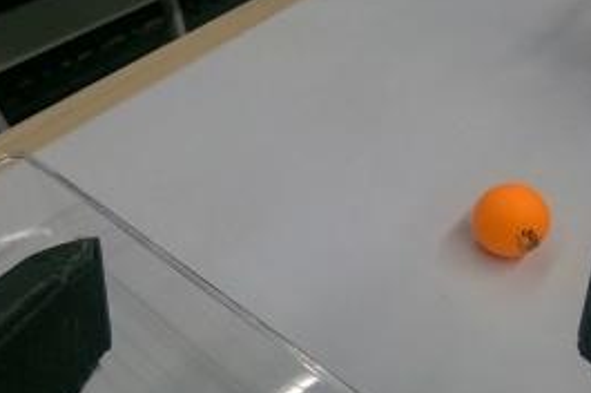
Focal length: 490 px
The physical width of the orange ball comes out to 0.04 m.
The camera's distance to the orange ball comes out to 0.26 m.
